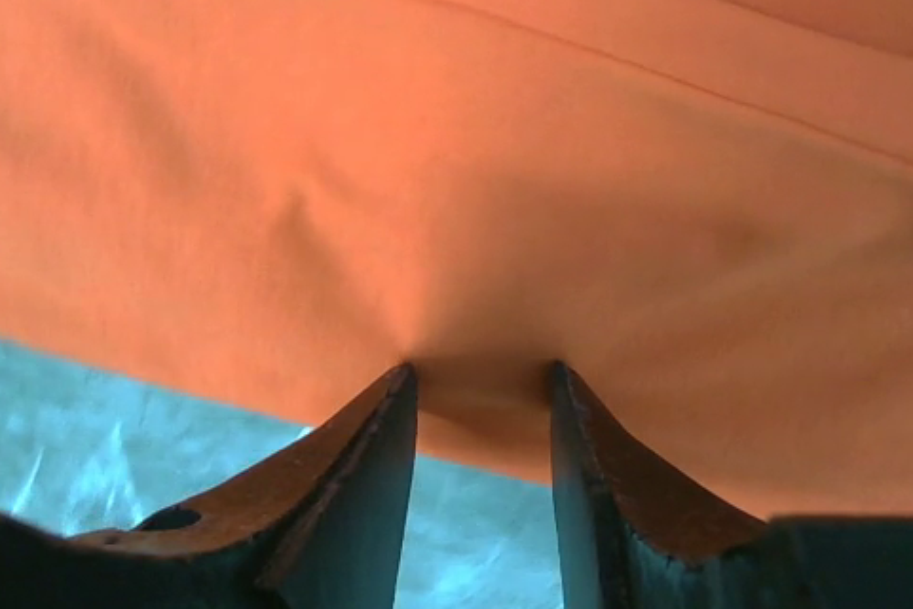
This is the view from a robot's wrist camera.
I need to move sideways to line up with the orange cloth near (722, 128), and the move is four centimetres to the right.
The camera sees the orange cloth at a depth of twelve centimetres.
